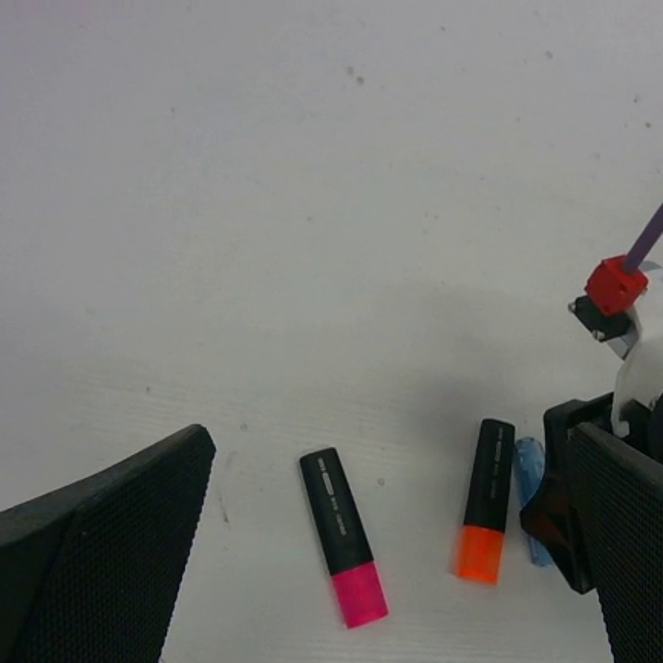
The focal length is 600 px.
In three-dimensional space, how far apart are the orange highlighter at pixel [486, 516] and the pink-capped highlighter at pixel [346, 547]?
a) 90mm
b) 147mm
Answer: a
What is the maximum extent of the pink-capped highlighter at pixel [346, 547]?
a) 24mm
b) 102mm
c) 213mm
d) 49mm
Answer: b
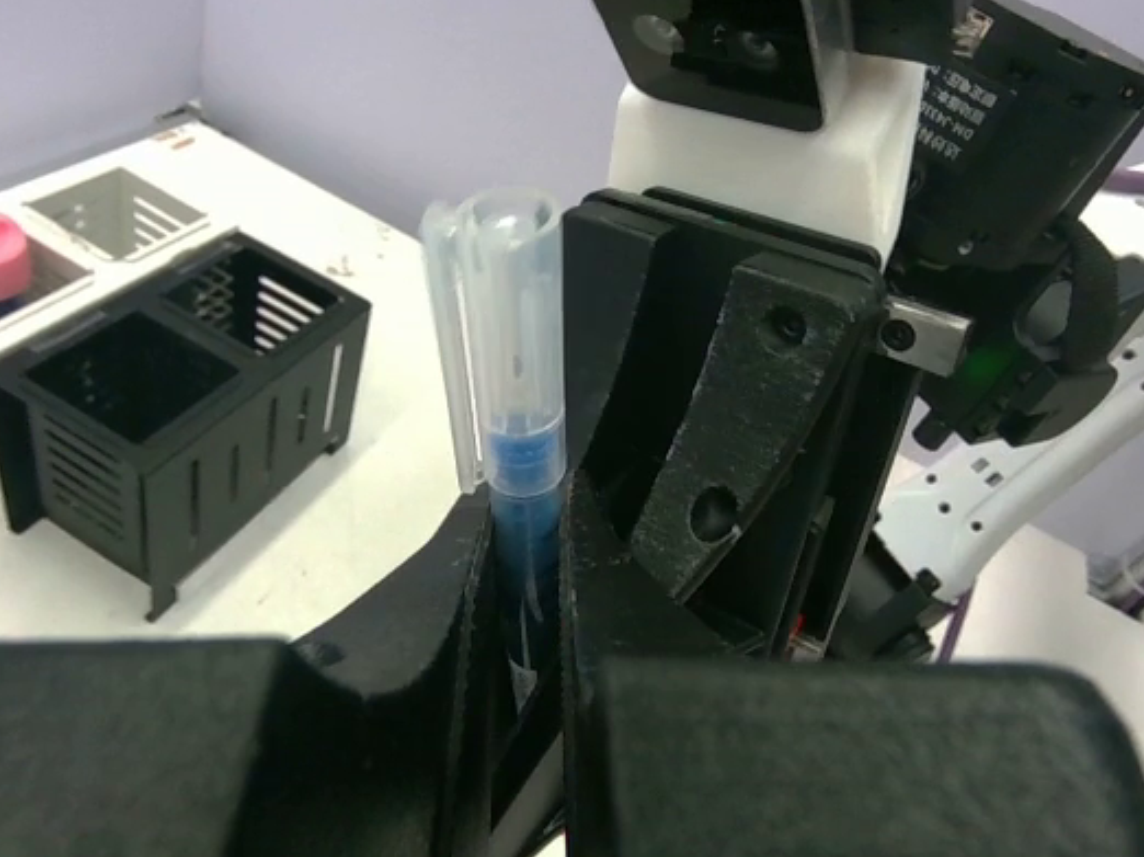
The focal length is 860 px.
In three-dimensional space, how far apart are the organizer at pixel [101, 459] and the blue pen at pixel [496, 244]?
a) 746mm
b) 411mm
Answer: b
